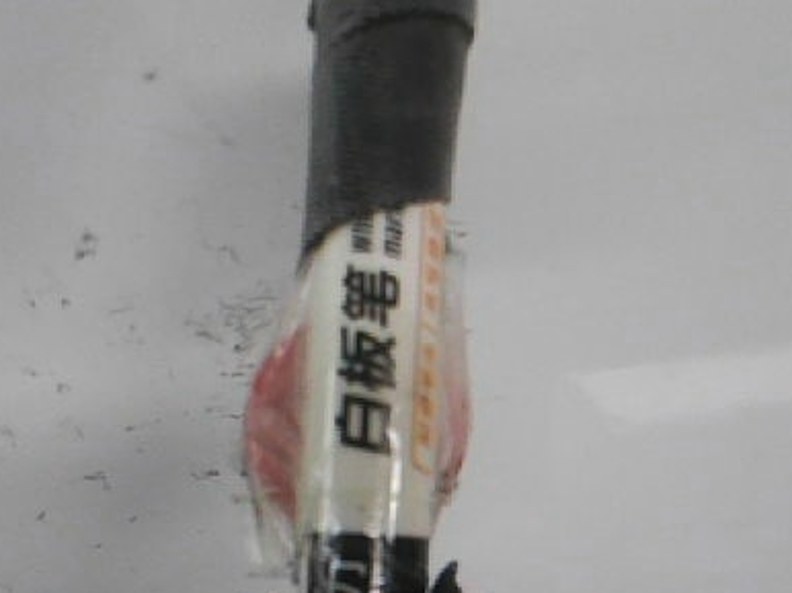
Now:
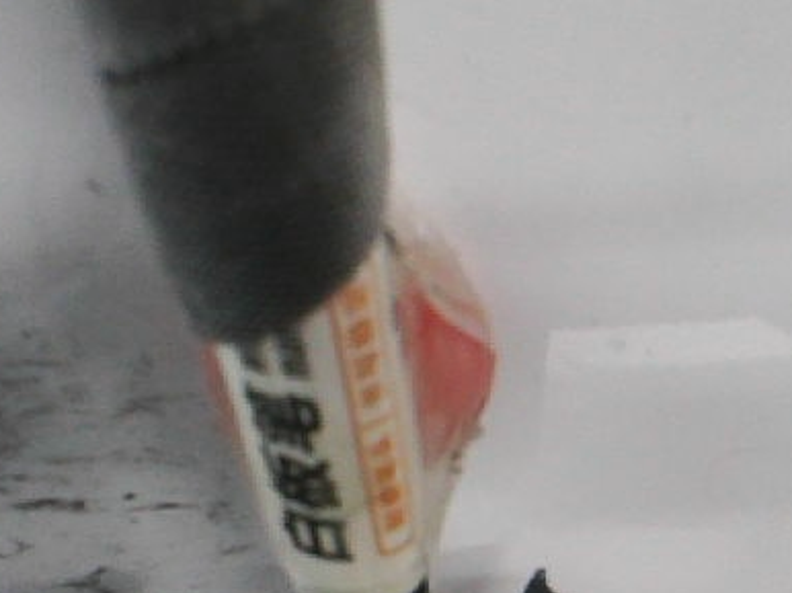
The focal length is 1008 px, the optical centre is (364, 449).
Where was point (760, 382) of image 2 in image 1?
[634, 279]
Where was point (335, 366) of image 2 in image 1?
[417, 259]
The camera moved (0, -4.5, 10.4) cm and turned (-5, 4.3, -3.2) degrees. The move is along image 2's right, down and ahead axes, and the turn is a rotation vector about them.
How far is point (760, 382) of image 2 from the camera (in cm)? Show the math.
Same point in image 1: (634, 279)
Lens distortion: small
Corrected for the turn = (634, 279) rotated by (5, -4.3, 3.2) degrees = (570, 204)
Shift in x = 570 - 760 = -190 px
Pixels from centre = 570 - 364 = 206 px
Depth = (focal length * move right - pixels from centre * move ahead) / shift = (1008 * 0 - 206 * 10.4) / (-190) = (0 - 2142.4) / (-190) = -2142.4 / (-190) = 11.3 cm
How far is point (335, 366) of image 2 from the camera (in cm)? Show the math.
Same point in image 1: (417, 259)
Lens distortion: small
Corrected for the turn = (417, 259) rotated by (5, -4.3, 3.2) degrees = (355, 168)
Shift in y = 168 - 366 = -198 px
Pixels from centre = 168 - 449 = -281 px
Depth = (focal length * move down - pixels from centre * move ahead) / shift = (1008 * (-4.5) - (-281) * 10.4) / (-198) = (-4536 - (-2922.4)) / (-198) = -1613.6 / (-198) = 8.1 cm
